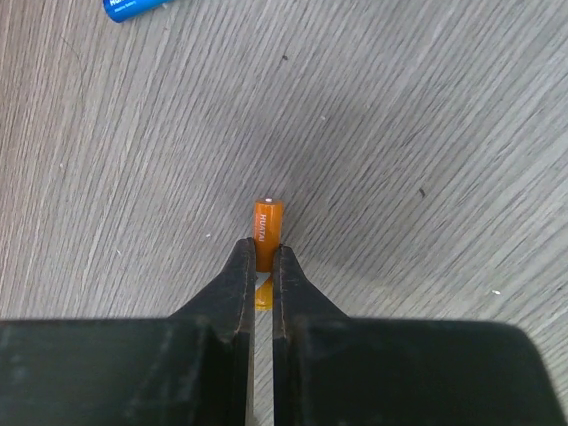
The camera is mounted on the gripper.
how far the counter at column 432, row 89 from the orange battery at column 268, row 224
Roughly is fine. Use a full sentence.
The Euclidean distance from the counter at column 432, row 89 to the orange battery at column 268, row 224 measures 69 mm.
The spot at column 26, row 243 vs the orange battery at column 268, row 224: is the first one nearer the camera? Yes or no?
No.
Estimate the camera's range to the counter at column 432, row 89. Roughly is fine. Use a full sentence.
The counter at column 432, row 89 is at a depth of 121 mm.
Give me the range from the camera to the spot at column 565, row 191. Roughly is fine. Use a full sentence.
In camera coordinates, the spot at column 565, row 191 has a depth of 118 mm.
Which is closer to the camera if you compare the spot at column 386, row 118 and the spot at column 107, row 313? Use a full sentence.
Looking at the spot at column 386, row 118 and the spot at column 107, row 313, the camera sits closer to the spot at column 386, row 118.
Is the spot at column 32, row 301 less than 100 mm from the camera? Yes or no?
No.
